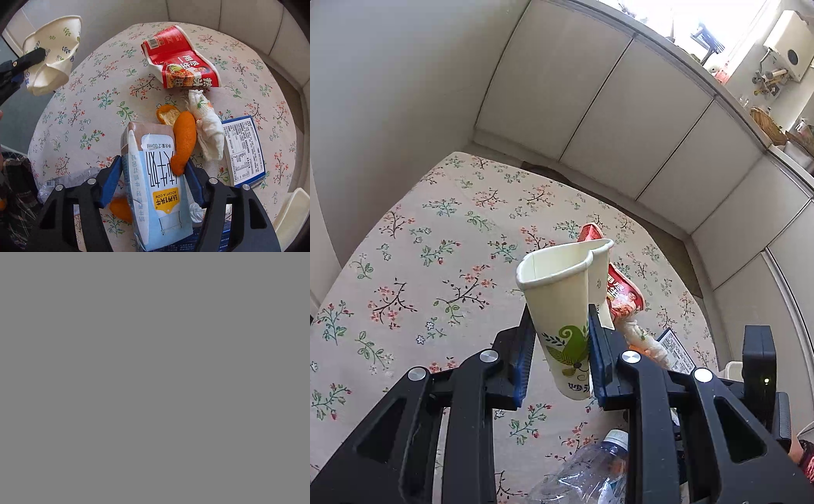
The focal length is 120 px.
- If I'm looking through this camera, how far away is the orange peel at (x=183, y=141), in inches?
= 4.4
- Kindly provide the distance between the light blue milk carton at (x=155, y=184) and the red noodle wrapper at (x=180, y=60). [inches]
= 7.0
- Judge whether the light blue milk carton at (x=155, y=184) lies more than 2.7 in away from the camera.
= Yes
- what depth is the red noodle wrapper at (x=180, y=60) at
[inches]
= 6.5
- Work out how far point (x=156, y=105) is from the camera's viewpoint. [inches]
= 7.1
- Tell me how far into the scene the blue box at (x=244, y=149) sits, measured from the camera. [inches]
= 4.6
- Between point (x=148, y=190) and the crumpled tissue at (x=207, y=128), which is nearer the lens?
= point (x=148, y=190)
- Could you check which is nearer to the camera, point (x=228, y=171) or point (x=124, y=144)?
= point (x=124, y=144)
